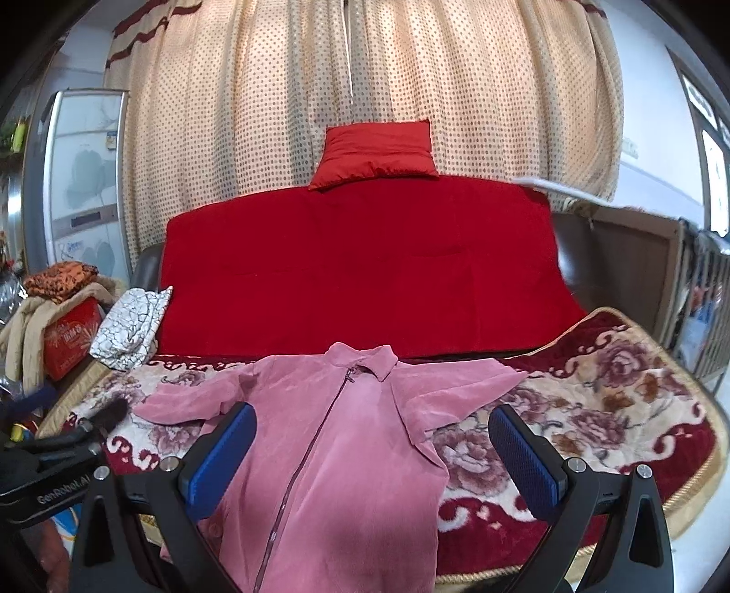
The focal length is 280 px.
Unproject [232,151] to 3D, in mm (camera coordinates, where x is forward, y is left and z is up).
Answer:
(945, 598, 734)

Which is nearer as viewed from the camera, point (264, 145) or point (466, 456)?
point (466, 456)

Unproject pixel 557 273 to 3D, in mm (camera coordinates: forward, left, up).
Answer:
(743, -598, 151)

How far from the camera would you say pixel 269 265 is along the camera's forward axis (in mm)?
811

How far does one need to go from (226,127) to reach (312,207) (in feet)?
2.173

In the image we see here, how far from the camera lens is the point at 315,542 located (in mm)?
261

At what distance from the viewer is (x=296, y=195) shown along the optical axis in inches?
33.29

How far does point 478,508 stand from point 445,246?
652 mm

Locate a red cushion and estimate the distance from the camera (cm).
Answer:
(379, 155), 82.7 cm

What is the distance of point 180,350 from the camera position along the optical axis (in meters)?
0.775

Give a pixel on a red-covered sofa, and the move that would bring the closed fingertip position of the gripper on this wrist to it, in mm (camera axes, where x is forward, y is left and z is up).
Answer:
[365, 274], offset (639, 13, 165)

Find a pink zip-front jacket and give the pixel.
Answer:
(347,447)

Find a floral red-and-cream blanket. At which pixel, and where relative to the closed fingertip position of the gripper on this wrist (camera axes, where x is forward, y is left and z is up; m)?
[593,411], offset (0.293, -0.463, -0.151)

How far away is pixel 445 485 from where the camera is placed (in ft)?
1.064

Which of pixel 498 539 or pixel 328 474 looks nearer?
pixel 498 539

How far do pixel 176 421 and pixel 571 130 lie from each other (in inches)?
67.34

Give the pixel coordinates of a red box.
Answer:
(73, 340)

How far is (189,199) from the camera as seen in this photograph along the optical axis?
3.353ft

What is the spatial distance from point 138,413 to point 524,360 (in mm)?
944

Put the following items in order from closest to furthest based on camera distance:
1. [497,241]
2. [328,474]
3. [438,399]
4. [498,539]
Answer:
[498,539]
[328,474]
[438,399]
[497,241]

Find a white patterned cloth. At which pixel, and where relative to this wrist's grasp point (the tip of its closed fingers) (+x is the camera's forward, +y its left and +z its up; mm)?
(130, 329), offset (555, 802, 10)

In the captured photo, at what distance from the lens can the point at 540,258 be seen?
0.735 meters

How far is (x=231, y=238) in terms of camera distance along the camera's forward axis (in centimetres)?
84.6
